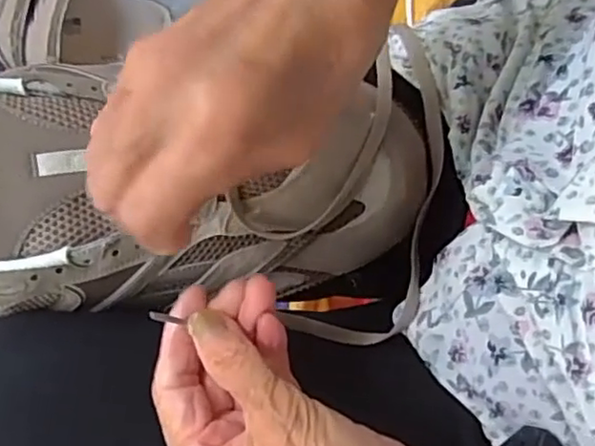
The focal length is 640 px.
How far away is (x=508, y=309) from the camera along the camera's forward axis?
301 millimetres

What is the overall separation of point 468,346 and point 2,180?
0.763 ft

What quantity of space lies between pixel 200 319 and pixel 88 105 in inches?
4.98

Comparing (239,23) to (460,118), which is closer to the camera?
(239,23)

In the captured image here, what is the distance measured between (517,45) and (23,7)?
55.4 cm

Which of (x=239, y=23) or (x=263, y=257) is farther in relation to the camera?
(x=263, y=257)

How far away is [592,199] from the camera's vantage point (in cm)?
24.4

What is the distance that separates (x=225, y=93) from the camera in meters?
0.197

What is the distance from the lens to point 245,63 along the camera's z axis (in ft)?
0.656

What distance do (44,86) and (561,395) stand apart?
281 millimetres

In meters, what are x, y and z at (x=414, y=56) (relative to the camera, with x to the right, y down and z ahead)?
(0.064, -0.092, 0.378)

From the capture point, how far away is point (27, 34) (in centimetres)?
71.9

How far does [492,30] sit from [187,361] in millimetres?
261

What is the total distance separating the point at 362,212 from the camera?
0.344m

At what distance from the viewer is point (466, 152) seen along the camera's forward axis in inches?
14.20

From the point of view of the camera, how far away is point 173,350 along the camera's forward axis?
27.2cm

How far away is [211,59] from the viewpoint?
0.201 metres

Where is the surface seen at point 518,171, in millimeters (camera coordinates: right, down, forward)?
(94, -21, 290)

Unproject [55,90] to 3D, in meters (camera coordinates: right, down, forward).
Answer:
(-0.120, -0.065, 0.314)

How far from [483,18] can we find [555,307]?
8.02 inches
